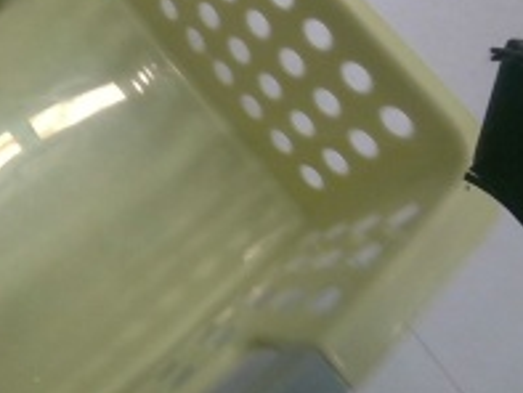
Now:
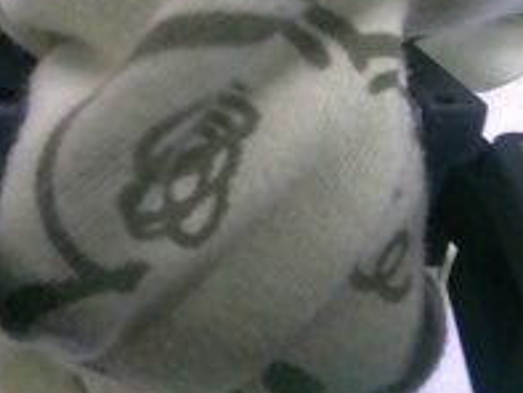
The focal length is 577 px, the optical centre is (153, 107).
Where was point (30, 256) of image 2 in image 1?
out of view
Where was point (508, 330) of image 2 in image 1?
on the gripper
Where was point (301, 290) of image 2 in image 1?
out of view
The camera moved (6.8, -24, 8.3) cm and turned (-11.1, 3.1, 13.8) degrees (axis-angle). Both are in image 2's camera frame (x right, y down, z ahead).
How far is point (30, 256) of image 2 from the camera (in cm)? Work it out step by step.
In image 1: out of view, so can't triangulate
Depth ≈ 7.0 cm
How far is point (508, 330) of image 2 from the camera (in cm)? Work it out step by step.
In image 1: it moves with the camera, so can't triangulate
Depth ≈ 6.7 cm
